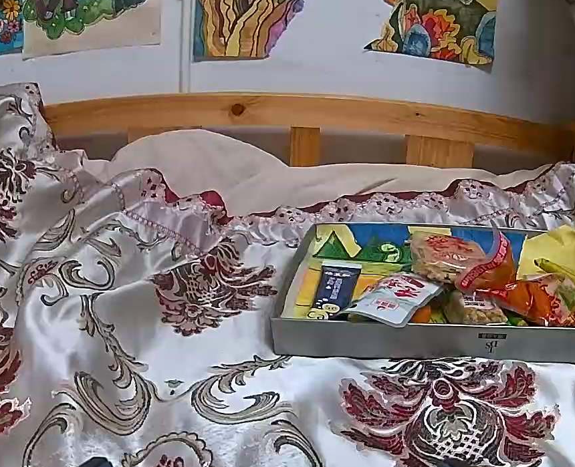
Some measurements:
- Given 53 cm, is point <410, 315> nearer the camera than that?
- Yes
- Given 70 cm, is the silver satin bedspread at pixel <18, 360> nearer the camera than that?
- Yes
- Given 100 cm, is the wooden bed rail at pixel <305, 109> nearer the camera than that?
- Yes
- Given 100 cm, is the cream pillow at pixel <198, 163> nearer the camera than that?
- Yes
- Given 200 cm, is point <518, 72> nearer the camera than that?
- Yes
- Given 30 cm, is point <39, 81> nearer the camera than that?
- No
